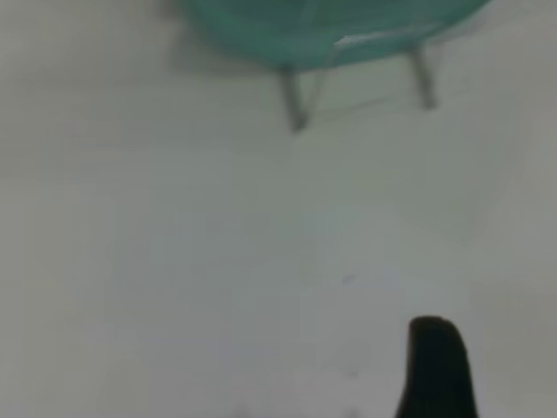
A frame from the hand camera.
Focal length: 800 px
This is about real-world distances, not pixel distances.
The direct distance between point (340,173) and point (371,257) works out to 2.1 in.
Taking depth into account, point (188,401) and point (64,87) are 8.0 in apart.
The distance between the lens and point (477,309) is 18.0 in.
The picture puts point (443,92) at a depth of 19.4 in.
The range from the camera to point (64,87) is 19.4 in.
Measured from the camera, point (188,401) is 17.4 in away.
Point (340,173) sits 18.9 in from the camera.
